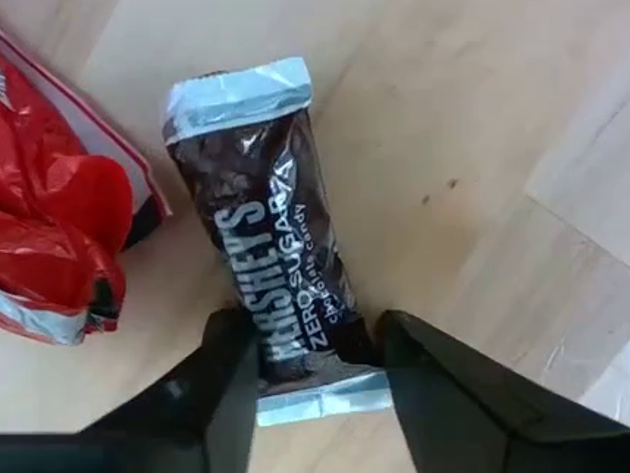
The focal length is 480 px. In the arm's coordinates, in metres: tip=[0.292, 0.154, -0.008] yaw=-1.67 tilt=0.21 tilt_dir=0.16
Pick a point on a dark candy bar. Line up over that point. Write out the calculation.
Dark candy bar: pixel (269, 231)
Going straight down, the gripper lands at: (335, 338)
Offset right in the image ~ -0.013 m
Offset up in the image ~ 0.026 m
Image right, in the arm's axes = (cos(yaw), sin(yaw)) = (cos(-1.67), sin(-1.67)) = (-0.099, -0.995)
Image up, in the arm's axes = (-sin(yaw), cos(yaw)) = (0.995, -0.099)
Move = offset right * image right + offset up * image up = -0.013 * (-0.099, -0.995) + 0.026 * (0.995, -0.099) = (0.027, 0.010) m
Goal = tip + move = (0.292, 0.154) + (0.027, 0.010) = (0.319, 0.164) m
Length of the move = sqrt(0.027**2 + 0.010**2) = 0.029 m
Lined up to begin with (within 0.02 m)? 0.029 >= 0.02, so no
